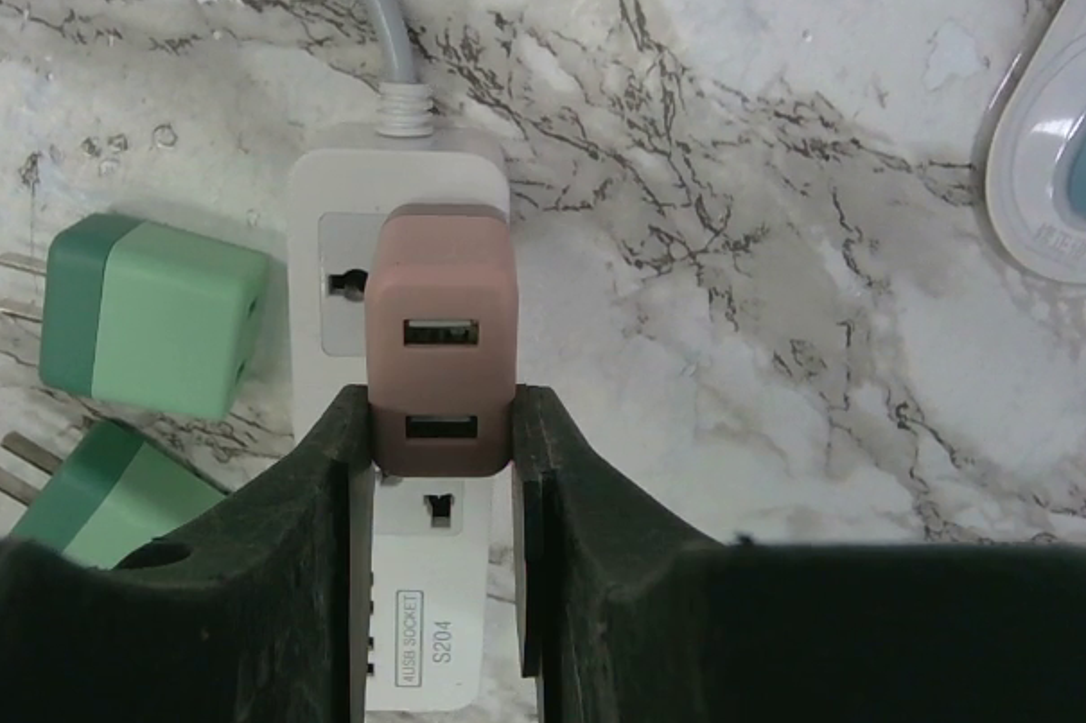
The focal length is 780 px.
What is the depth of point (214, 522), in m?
0.083
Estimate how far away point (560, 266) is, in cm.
20.5
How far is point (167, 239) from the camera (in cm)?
18.8
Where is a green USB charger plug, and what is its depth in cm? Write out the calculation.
Pixel: (149, 314)
Edges: (102, 398), (146, 221)
Size in pixels = √((146 − 102)² + (398 − 221)²) = 182 px
Real size ≈ 4.4 cm
Depth = focal length × real size / size in pixels = 780 × 4.4 / 182 = 18.9 cm
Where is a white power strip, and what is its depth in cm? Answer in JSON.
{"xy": [361, 176], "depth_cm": 16.5}
